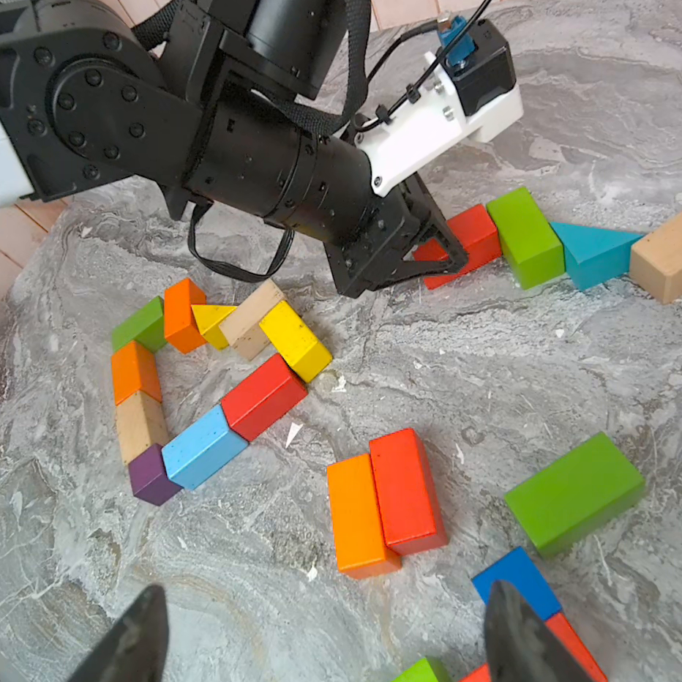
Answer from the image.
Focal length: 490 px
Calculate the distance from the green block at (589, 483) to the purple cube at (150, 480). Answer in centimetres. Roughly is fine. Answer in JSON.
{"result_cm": 29}
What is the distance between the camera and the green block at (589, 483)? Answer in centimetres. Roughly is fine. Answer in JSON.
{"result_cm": 25}
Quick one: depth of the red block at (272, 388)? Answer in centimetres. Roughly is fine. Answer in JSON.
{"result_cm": 36}
